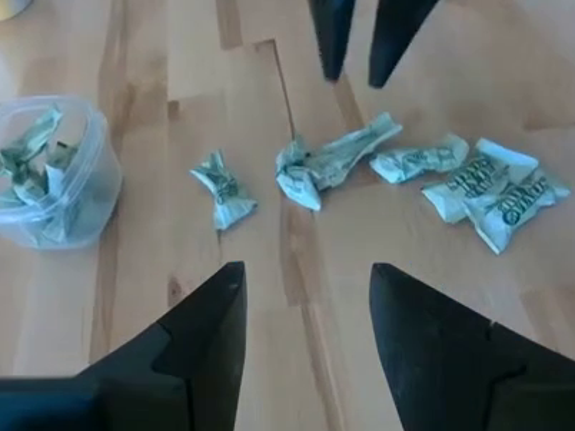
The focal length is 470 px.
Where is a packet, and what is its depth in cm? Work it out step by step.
Position in the image: (499, 166)
Edge pixels: (438, 209), (512, 150)
Span in the image = sqrt((512 - 438)^2 + (209 - 150)^2) = 95 px
True span: about 5.3 cm
Distance = focal length * true span / span in the image = 470 * 5.3 / 95 = 26.2 cm
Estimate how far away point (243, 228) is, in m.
0.270
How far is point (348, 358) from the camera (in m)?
0.219
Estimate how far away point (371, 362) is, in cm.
21.6
